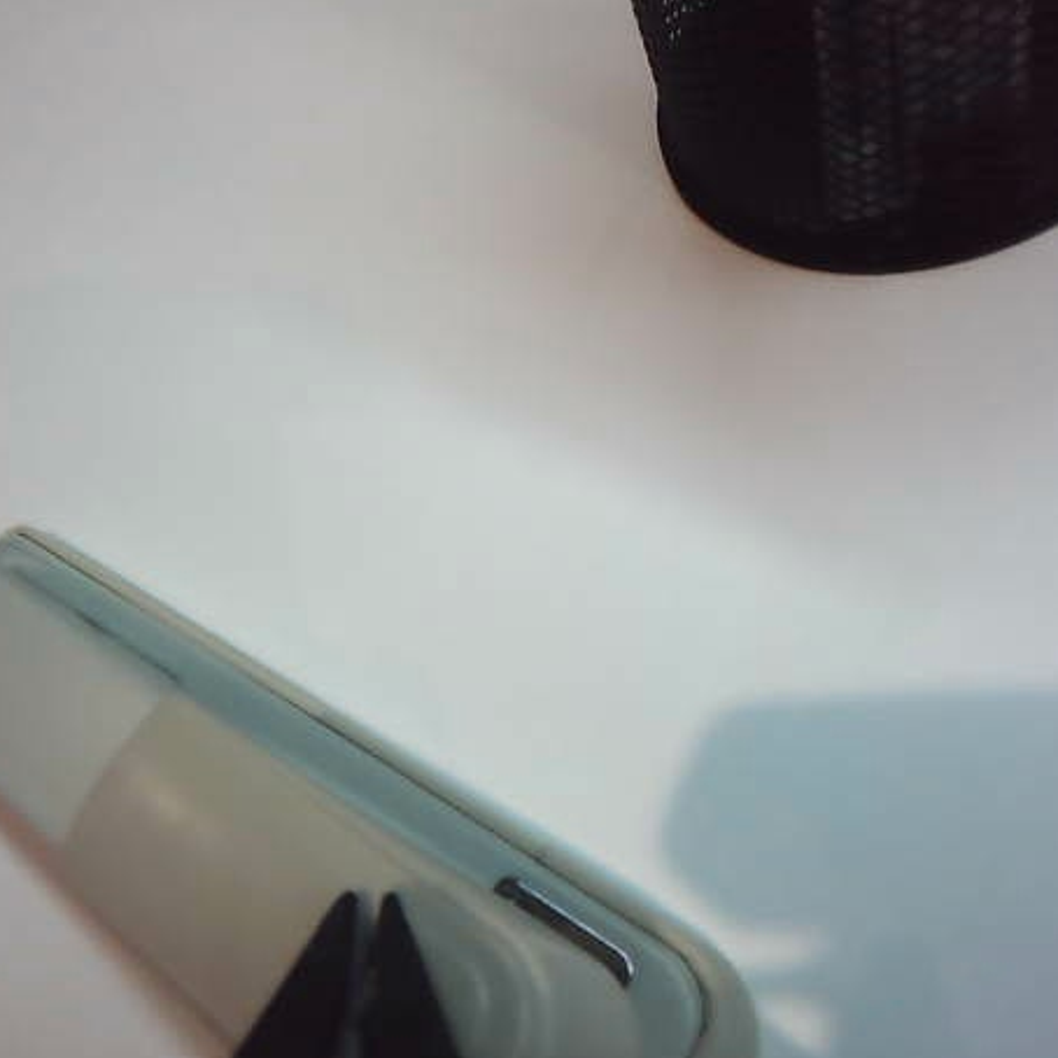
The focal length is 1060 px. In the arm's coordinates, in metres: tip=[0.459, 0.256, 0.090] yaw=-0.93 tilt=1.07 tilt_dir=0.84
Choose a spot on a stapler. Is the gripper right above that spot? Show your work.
Stapler: pixel (273, 821)
Spot straight below the gripper: (424, 939)
Offset right in the picture: about -0.019 m
Offset up in the picture: about 0.013 m
Picture right, in the arm's axes = (cos(yaw), sin(yaw)) = (cos(-0.93), sin(-0.93)) = (0.598, -0.802)
Picture up, in the arm's axes = (-sin(yaw), cos(yaw)) = (0.802, 0.598)
Move = offset right * picture right + offset up * picture up = -0.019 * (0.598, -0.802) + 0.013 * (0.802, 0.598) = (-0.001, 0.023) m
New position = tip + move = (0.459, 0.256) + (-0.001, 0.023) = (0.458, 0.279) m
Distance to move = sqrt((-0.001)^2 + 0.023^2) = 0.023 m
Lined up (within 0.02 m)? 0.023 >= 0.02, so no
